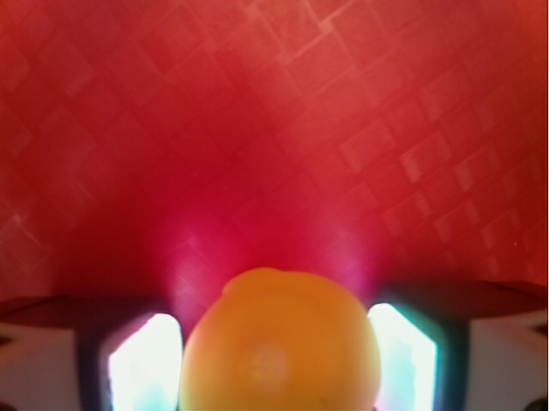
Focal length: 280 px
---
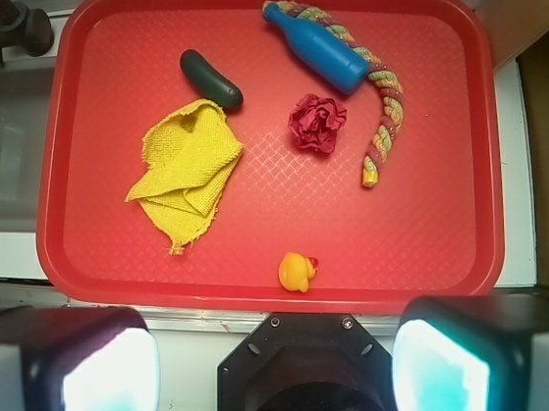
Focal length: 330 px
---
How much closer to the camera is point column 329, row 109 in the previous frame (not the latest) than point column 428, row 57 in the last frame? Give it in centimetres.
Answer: 25.9
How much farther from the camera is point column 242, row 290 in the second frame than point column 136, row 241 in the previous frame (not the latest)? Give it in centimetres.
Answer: 22.7
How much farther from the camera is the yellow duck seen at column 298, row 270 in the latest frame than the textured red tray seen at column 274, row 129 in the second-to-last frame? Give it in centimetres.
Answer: 21.6
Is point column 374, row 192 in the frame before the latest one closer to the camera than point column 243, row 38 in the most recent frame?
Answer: yes
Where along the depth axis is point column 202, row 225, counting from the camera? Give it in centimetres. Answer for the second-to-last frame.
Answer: 5.4
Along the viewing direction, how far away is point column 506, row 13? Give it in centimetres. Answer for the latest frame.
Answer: 27.2
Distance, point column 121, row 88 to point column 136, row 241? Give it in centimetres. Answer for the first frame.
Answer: 2.8
